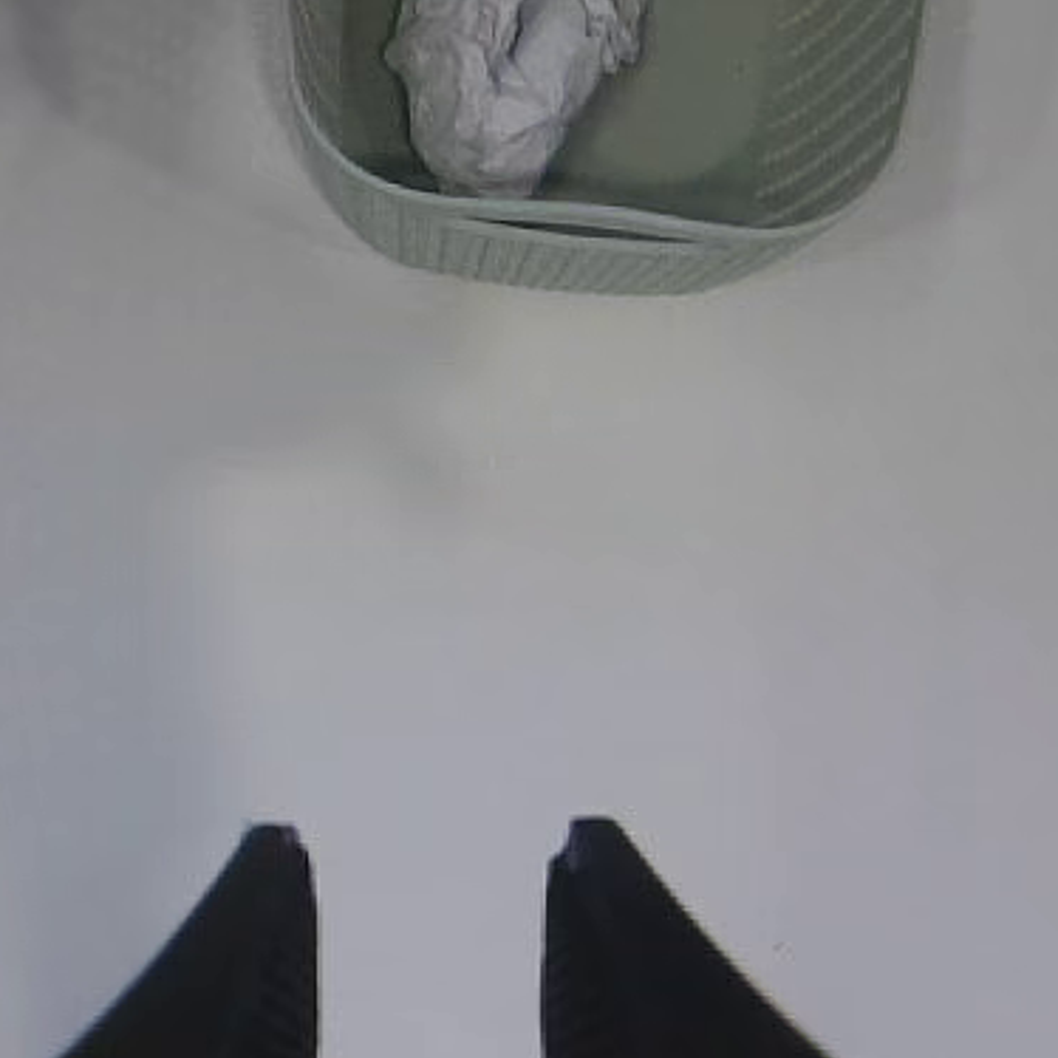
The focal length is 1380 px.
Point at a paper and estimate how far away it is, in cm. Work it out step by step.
Location: (504, 46)
Edges: (391, 72), (615, 72)
Apparent span = 615 - 391 = 224 px
Physical span ≈ 6.4 cm
Distance = focal length × physical span / apparent span = 1380 × 6.4 / 224 = 39.4 cm
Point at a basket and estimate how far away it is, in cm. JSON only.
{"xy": [773, 188], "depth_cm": 39.8}
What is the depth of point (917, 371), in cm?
42.0
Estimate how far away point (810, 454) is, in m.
0.415
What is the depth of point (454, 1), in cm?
38.0
